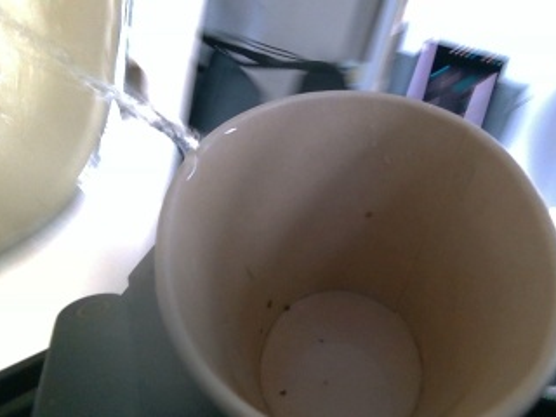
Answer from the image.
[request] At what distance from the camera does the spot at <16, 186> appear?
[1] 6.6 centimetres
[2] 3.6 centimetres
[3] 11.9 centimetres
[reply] 3
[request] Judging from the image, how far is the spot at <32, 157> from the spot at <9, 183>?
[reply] 1.0 centimetres
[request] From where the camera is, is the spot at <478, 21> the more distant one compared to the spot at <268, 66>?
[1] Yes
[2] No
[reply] 1
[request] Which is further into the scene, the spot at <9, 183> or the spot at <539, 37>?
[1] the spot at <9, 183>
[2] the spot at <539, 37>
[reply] 2
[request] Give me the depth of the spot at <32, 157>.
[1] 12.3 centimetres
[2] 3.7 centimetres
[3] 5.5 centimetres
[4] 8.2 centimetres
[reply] 1
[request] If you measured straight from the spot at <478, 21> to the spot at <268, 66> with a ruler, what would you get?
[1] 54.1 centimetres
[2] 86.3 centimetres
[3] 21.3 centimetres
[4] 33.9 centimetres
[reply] 2
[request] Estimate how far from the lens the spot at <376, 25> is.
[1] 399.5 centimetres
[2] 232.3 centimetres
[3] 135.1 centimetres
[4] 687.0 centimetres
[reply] 3
